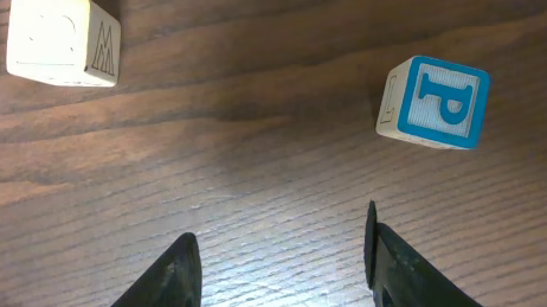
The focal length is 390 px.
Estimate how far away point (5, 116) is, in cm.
17.0
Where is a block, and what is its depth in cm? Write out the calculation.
Position in the image: (436, 89)
Edge pixels: (385, 92), (483, 114)
Span in pixels = √((483 − 385)² + (114 − 92)²) = 100 px
Actual span ≈ 3.7 cm
Distance from the camera = focal length × actual span ÷ span in pixels = 390 × 3.7 ÷ 100 = 14.4 cm
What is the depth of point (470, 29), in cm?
17.1
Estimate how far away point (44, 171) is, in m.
0.169
